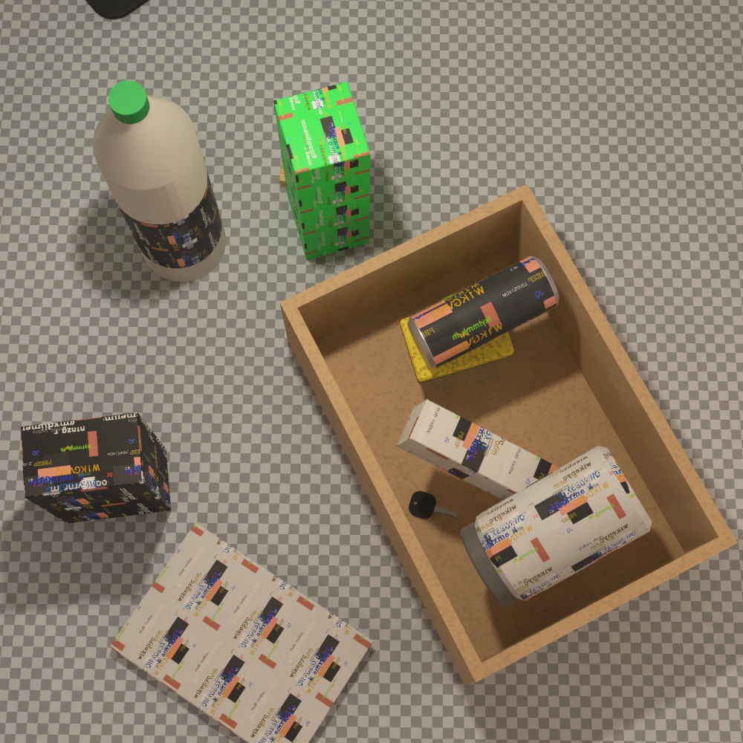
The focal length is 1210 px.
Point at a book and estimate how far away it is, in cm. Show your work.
Pixel: (241, 643)
Edges: (152, 586), (331, 706)
Span in pixels = √((331 − 152)² + (706 − 586)²) = 216 px
Actual span ≈ 20.4 cm
Depth = focal length × actual span / span in pixels = 1210 × 20.4 / 216 = 114.3 cm
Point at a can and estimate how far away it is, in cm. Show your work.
Pixel: (484, 311)
Edges: (417, 345), (551, 277)
Span in pixels = √((551 − 417)² + (345 − 277)²) = 150 px
Actual span ≈ 13.6 cm
Depth = focal length × actual span / span in pixels = 1210 × 13.6 / 150 = 109.7 cm
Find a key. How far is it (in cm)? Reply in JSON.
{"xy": [426, 506], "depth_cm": 117.8}
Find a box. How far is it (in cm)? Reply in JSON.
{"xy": [95, 468], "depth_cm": 103.4}
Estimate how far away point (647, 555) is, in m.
1.171
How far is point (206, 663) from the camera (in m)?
1.131
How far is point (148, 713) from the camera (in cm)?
113.2
